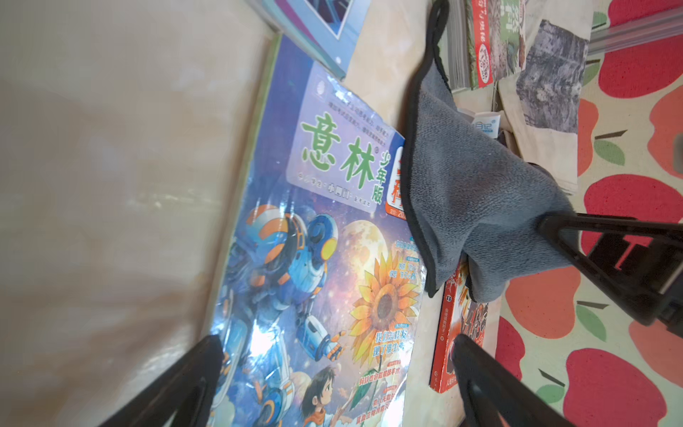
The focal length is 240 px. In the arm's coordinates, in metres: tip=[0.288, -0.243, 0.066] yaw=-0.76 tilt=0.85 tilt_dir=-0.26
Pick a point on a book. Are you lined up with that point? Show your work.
Book: pixel (316, 295)
Where the gripper would land if lowered vertically: (274, 302)
Error right in the picture: about 0.028 m
Error up in the picture: about -0.005 m, after correcting for the viewing angle (in raw pixels, the point is above the landing spot)
Picture right, in the arm's axes = (cos(yaw), sin(yaw)) = (cos(-0.76), sin(-0.76)) = (0.725, -0.689)
Picture up, in the arm's axes = (-sin(yaw), cos(yaw)) = (0.689, 0.725)
Move = error right * picture right + error up * picture up = 0.028 * (0.725, -0.689) + (-0.005) * (0.689, 0.725) = (0.017, -0.023) m
Target = tip + move = (0.288, -0.243) + (0.017, -0.023) = (0.305, -0.266) m
Length of the move = sqrt(0.017^2 + (-0.023)^2) = 0.029 m
Lined up (within 0.02 m)? 0.029 >= 0.02, so no
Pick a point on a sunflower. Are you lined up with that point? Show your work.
Sunflower: pixel (385, 304)
Where the gripper would land if lowered vertically: (274, 302)
Error right in the picture: about 0.100 m
Error up in the picture: about -0.034 m
Picture right, in the arm's axes = (cos(yaw), sin(yaw)) = (cos(-0.76), sin(-0.76)) = (0.725, -0.689)
Picture up, in the arm's axes = (-sin(yaw), cos(yaw)) = (0.689, 0.725)
Move = error right * picture right + error up * picture up = 0.100 * (0.725, -0.689) + (-0.034) * (0.689, 0.725) = (0.049, -0.094) m
Target = tip + move = (0.288, -0.243) + (0.049, -0.094) = (0.337, -0.337) m
Length of the move = sqrt(0.049^2 + (-0.094)^2) = 0.106 m
Lined up (within 0.02 m)? 0.106 >= 0.02, so no
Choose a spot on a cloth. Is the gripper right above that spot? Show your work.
Cloth: pixel (477, 198)
Where the gripper would land if lowered vertically: (274, 302)
Error right in the picture: about 0.160 m
Error up in the picture: about 0.049 m
Picture right, in the arm's axes = (cos(yaw), sin(yaw)) = (cos(-0.76), sin(-0.76)) = (0.725, -0.689)
Picture up, in the arm's axes = (-sin(yaw), cos(yaw)) = (0.689, 0.725)
Move = error right * picture right + error up * picture up = 0.160 * (0.725, -0.689) + 0.049 * (0.689, 0.725) = (0.150, -0.075) m
Target = tip + move = (0.288, -0.243) + (0.150, -0.075) = (0.438, -0.318) m
Length of the move = sqrt(0.150^2 + (-0.075)^2) = 0.168 m
Lined up (within 0.02 m)? 0.168 >= 0.02, so no
